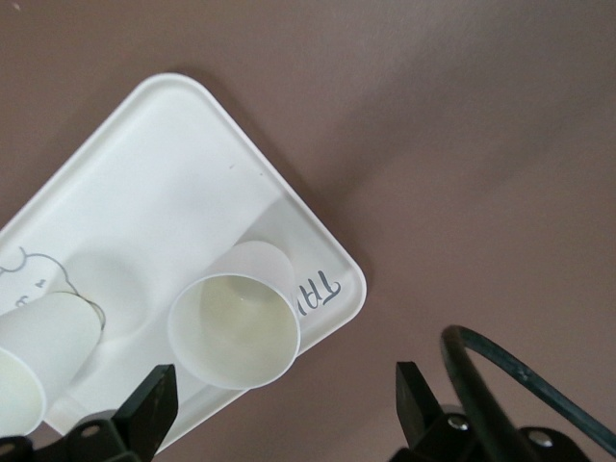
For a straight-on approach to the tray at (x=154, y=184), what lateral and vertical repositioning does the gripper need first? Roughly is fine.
left: 10 cm, then up: 8 cm
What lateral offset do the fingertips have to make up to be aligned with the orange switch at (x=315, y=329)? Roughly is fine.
This photo doesn't show any orange switch.
